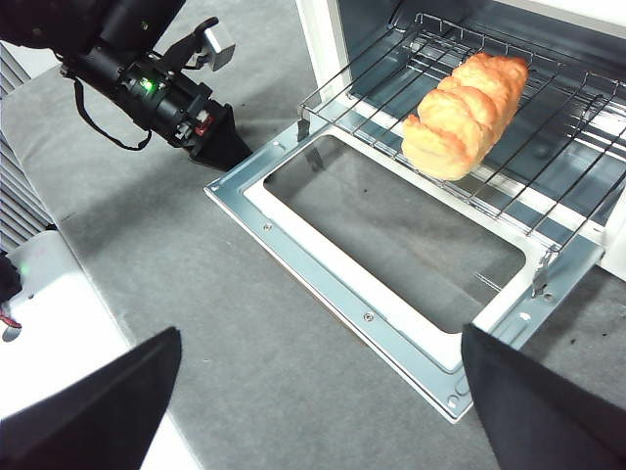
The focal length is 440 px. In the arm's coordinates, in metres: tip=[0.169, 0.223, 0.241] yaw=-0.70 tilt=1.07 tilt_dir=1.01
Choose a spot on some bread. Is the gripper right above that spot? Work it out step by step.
Bread: at (466, 113)
Where the gripper would land: below the picture
Error right in the picture ≈ 0.076 m
Error up in the picture ≈ 0.192 m
Picture right, in the arm's axes = (cos(yaw), sin(yaw)) = (cos(-0.70), sin(-0.70)) = (0.765, -0.644)
Picture up, in the arm's axes = (-sin(yaw), cos(yaw)) = (0.644, 0.765)
Move = error right × picture right + error up × picture up = 0.076 × (0.765, -0.644) + 0.192 × (0.644, 0.765) = (0.182, 0.098) m
Target = tip + move = (0.169, 0.223) + (0.182, 0.098) = (0.351, 0.321) m
Length of the move = √(0.182² + 0.098²) = 0.207 m
Lined up (within 0.02 m)? 0.207 ≥ 0.02, so no
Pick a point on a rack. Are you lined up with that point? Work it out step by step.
Rack: at (548, 146)
Where the gripper would land: below the picture
Error right in the picture ≈ 0.162 m
Error up in the picture ≈ 0.257 m
Picture right, in the arm's axes = (cos(yaw), sin(yaw)) = (cos(-0.70), sin(-0.70)) = (0.765, -0.644)
Picture up, in the arm's axes = (-sin(yaw), cos(yaw)) = (0.644, 0.765)
Move = error right × picture right + error up × picture up = 0.162 × (0.765, -0.644) + 0.257 × (0.644, 0.765) = (0.289, 0.092) m
Target = tip + move = (0.169, 0.223) + (0.289, 0.092) = (0.458, 0.315) m
Length of the move = √(0.289² + 0.092²) = 0.303 m
Lined up (within 0.02 m)? 0.303 ≥ 0.02, so no
